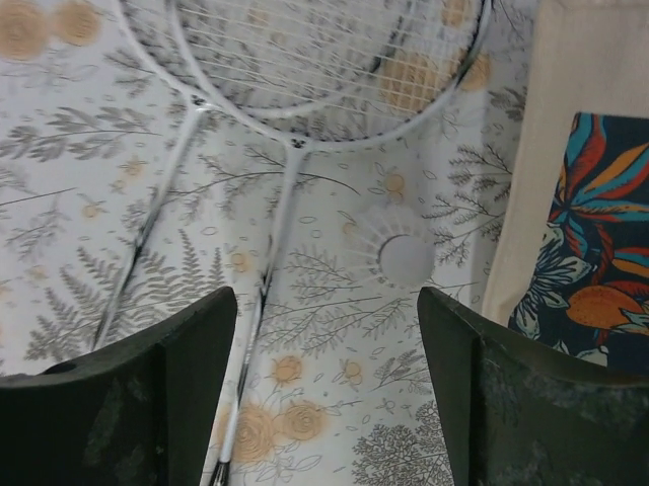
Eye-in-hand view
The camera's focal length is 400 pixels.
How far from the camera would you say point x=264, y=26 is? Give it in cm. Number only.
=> 25.8
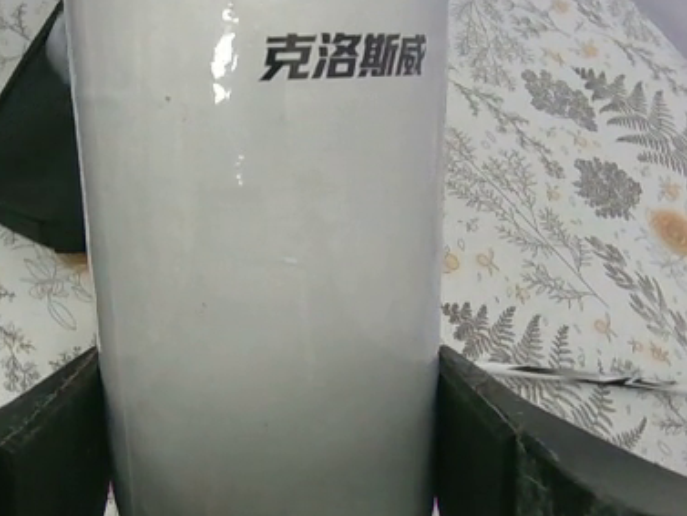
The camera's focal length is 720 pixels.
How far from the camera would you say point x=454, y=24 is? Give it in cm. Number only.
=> 61.7
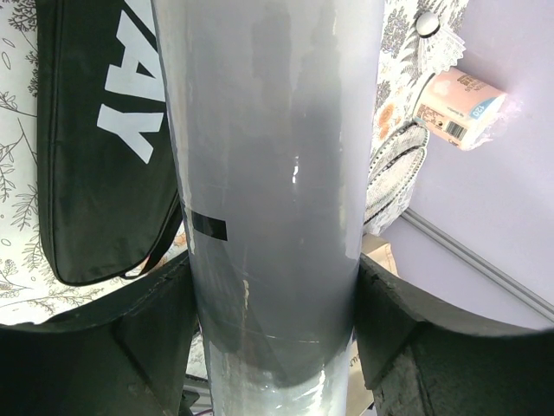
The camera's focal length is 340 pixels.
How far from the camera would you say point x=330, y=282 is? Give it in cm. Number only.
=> 10.2
